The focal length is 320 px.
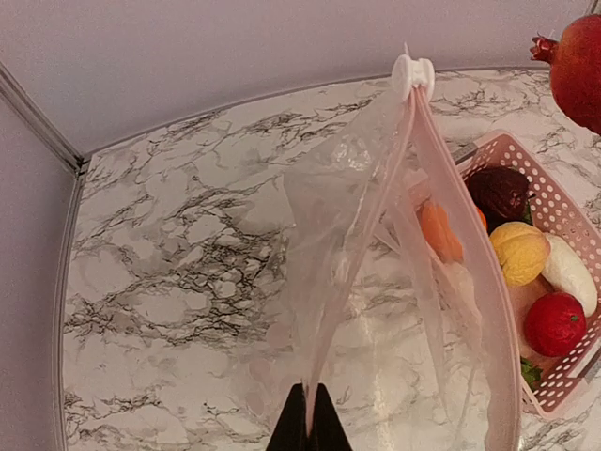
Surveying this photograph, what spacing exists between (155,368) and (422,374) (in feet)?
1.061

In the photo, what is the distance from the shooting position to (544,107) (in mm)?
472

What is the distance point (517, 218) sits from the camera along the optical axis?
330 mm

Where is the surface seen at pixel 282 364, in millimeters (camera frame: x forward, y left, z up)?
(339, 27, -150)

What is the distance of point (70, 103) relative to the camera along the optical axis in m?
0.461

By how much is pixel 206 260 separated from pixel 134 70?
0.364 m

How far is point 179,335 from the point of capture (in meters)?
0.364

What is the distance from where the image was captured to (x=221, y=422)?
1.025 ft

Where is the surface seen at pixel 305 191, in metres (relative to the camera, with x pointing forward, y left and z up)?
(0.430, 0.001, 0.055)

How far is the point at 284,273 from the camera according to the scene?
386 mm

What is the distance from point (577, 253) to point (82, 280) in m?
0.722

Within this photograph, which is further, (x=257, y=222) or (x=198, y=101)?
(x=198, y=101)

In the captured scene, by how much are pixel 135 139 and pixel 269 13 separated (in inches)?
13.47

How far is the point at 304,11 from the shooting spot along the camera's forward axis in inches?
16.80

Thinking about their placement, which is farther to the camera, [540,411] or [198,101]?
[198,101]

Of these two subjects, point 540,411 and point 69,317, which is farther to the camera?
point 69,317

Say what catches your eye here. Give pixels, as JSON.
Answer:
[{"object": "white slider", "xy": [413, 73]}, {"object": "zipper", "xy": [365, 235]}]

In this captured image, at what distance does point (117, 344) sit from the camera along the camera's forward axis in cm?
36.6
